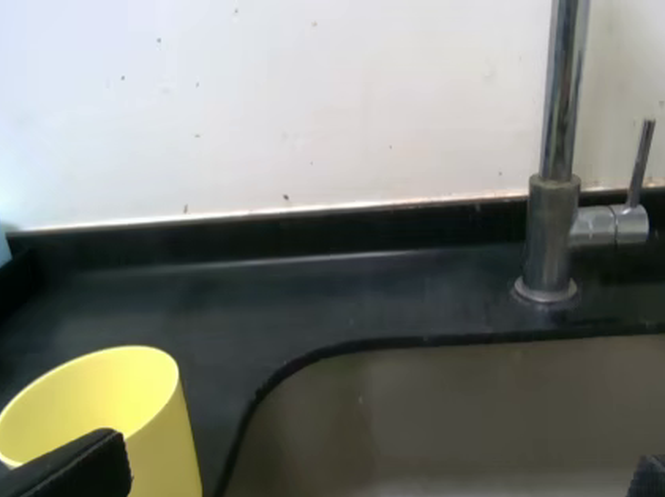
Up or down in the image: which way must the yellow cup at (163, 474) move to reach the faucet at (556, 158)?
up
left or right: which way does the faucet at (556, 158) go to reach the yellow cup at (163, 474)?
left
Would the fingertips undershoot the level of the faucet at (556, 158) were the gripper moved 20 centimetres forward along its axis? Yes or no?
yes
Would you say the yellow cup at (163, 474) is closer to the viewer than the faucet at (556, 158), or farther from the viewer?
closer
